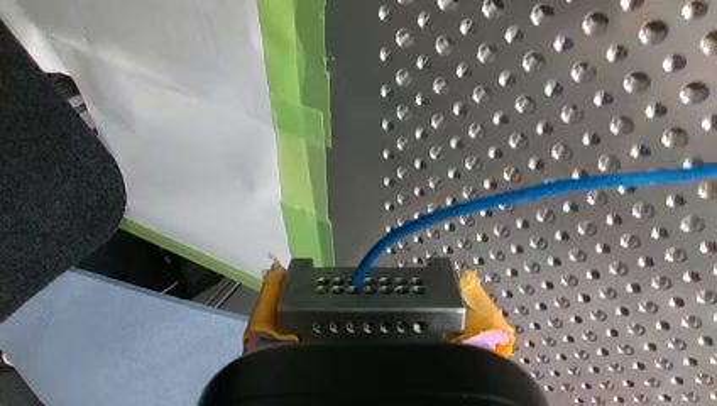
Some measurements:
measured depth of the surface at (x=56, y=176) (millimetres): 494
table pixel: (x=594, y=339)
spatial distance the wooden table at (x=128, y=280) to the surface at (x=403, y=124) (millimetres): No wooden table visible.
